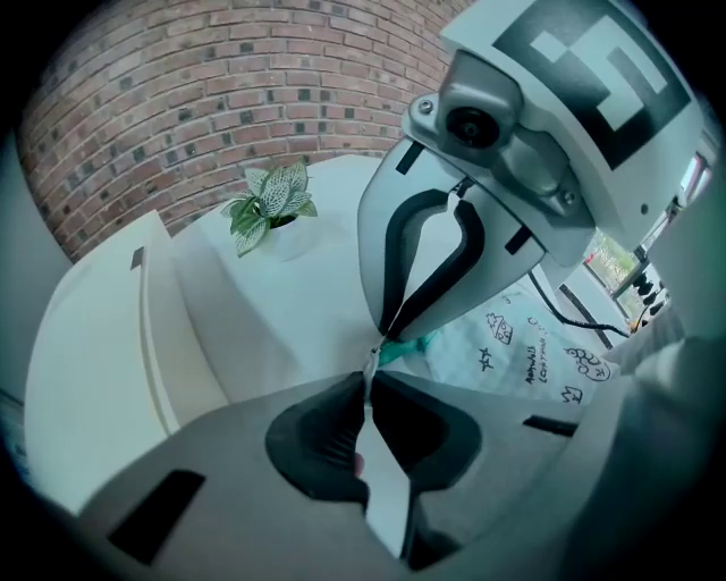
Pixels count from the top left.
proximity winner the point at <420, 213> vs the point at <491, 157> ... the point at <491, 157>
camera range to the point at <297, 210> ... 4.8 inches
distance from camera to the point at <453, 203> ... 13.2 inches
the point at <420, 213> to the point at <238, 335> straight line ... 6.2 inches
the point at <418, 316> ↔ the point at <491, 157> distance ... 4.0 inches
